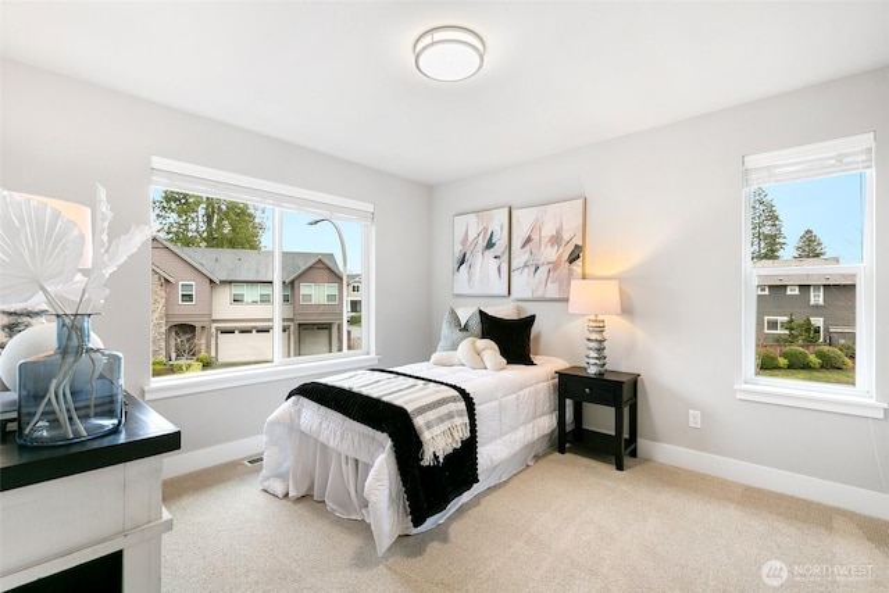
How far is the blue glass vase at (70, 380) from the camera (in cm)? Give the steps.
Opposite edges: (70, 315), (70, 443)
Physical size ~ 27.0 cm
Size in pixels = 443 - 315 = 128 px
Focal length ~ 400 px
Depth = focal length * physical size / size in pixels = 400 * 27.0 / 128 = 84.4 cm
